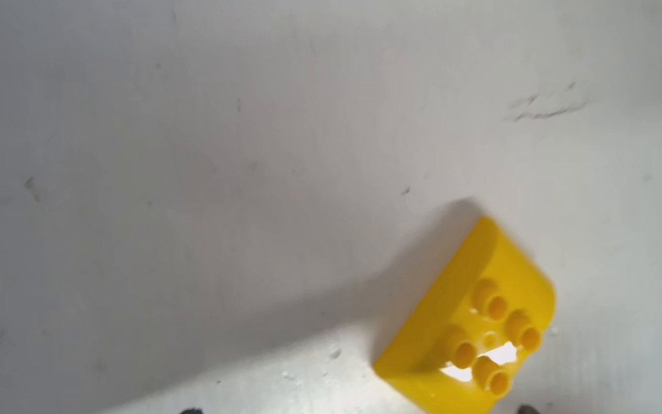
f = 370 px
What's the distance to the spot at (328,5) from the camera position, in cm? 11.1
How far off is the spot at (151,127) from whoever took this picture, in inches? 4.1
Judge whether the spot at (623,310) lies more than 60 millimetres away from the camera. yes
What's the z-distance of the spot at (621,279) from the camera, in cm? 14.8
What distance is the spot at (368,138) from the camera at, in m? 0.118
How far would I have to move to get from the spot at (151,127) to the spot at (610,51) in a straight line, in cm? 15.9
